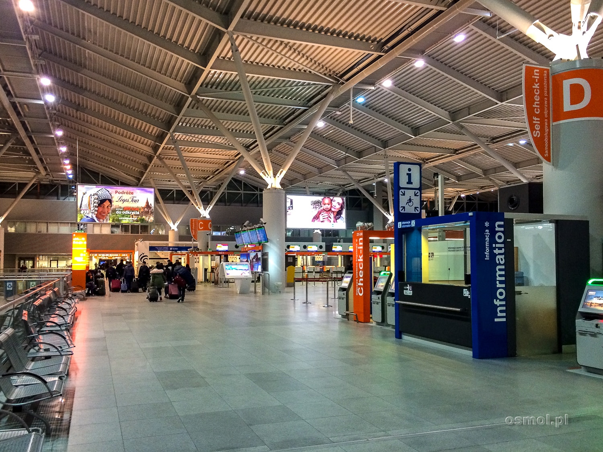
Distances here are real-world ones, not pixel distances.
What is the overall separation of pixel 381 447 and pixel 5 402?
2831 millimetres

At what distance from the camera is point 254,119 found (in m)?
18.6

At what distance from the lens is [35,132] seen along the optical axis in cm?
2648

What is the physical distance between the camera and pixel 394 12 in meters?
14.4

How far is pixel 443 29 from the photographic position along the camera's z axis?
1522cm

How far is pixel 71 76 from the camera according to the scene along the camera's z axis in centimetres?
2142

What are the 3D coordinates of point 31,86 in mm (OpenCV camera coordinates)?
(-10005, -5163, 19094)

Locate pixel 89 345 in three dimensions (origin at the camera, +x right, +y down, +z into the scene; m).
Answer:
(-3.61, 2.05, 8.78)

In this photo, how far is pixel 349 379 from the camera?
632cm

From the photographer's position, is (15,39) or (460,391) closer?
(460,391)

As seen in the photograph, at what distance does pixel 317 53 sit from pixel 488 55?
576 cm

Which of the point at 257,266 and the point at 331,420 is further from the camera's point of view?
the point at 257,266

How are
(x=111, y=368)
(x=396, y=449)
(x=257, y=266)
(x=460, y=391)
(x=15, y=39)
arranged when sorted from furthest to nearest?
(x=257, y=266) > (x=15, y=39) > (x=111, y=368) > (x=460, y=391) > (x=396, y=449)

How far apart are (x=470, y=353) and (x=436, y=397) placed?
2.68 metres

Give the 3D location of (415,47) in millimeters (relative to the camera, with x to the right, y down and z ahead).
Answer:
(3728, -5852, 16828)

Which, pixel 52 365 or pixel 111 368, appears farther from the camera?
pixel 111 368

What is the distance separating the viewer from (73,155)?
37.2 meters

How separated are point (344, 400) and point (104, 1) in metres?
13.9

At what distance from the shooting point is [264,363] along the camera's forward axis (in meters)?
7.34

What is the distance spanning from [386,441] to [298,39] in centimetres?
1332

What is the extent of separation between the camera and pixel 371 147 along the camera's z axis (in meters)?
30.0

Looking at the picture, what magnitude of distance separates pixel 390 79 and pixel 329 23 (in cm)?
550

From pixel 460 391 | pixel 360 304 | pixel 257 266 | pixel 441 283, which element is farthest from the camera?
pixel 257 266
